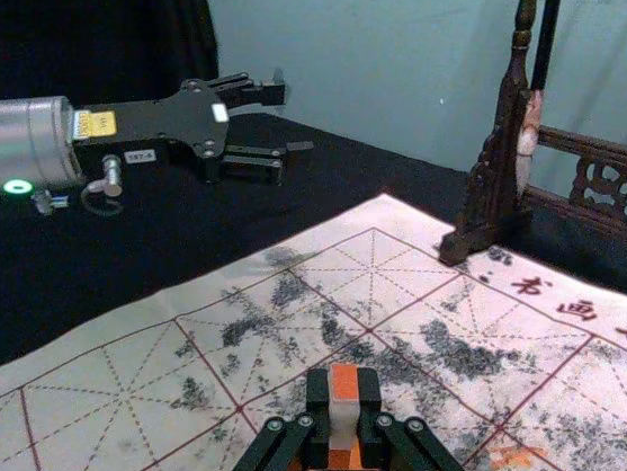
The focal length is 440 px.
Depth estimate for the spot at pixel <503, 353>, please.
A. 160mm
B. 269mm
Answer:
B. 269mm
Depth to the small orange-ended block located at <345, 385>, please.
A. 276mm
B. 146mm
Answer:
B. 146mm
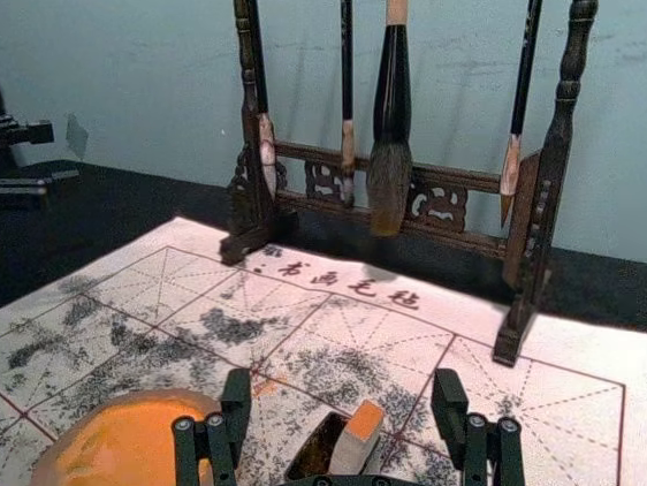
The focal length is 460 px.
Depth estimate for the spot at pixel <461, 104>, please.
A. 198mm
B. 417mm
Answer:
B. 417mm
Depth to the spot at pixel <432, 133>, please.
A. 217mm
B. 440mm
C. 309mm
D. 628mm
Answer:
B. 440mm
